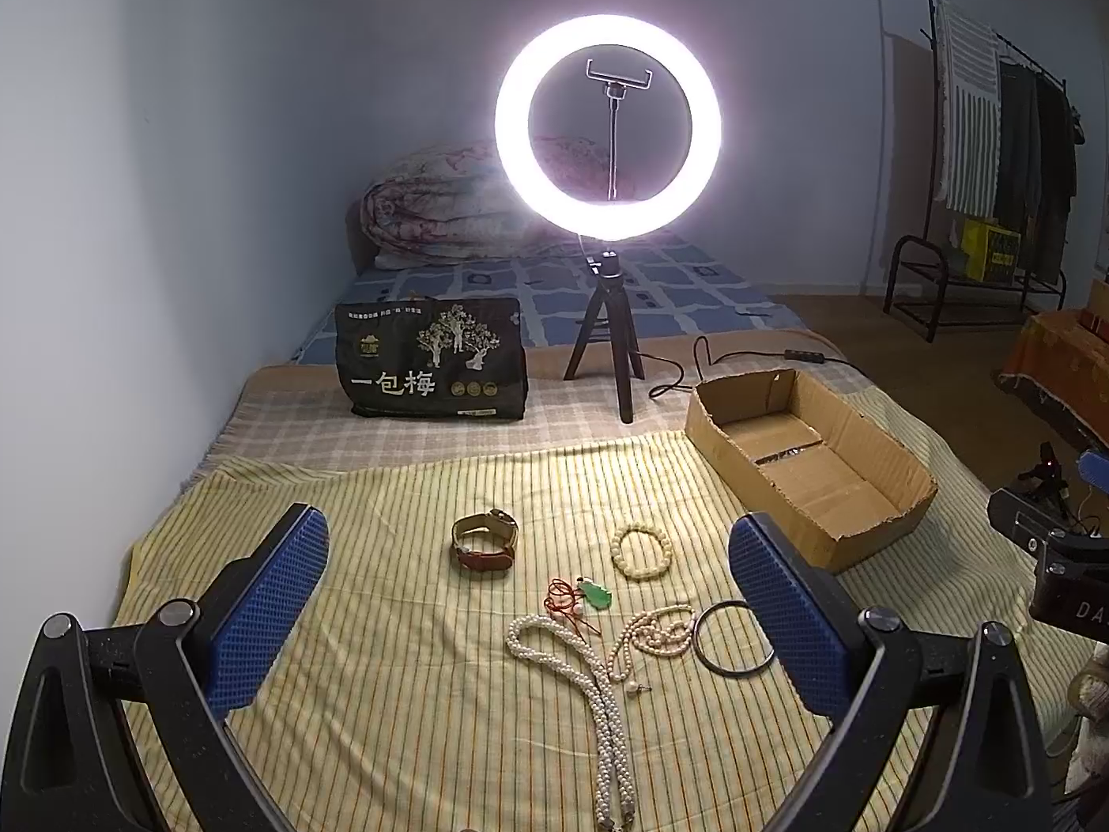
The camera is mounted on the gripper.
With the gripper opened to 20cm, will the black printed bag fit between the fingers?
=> Yes
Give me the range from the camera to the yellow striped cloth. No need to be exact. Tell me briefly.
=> Roughly 26cm.
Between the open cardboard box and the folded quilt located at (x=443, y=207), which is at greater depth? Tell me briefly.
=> The folded quilt, by depth.
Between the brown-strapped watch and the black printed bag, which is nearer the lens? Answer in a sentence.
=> The brown-strapped watch sits closer.
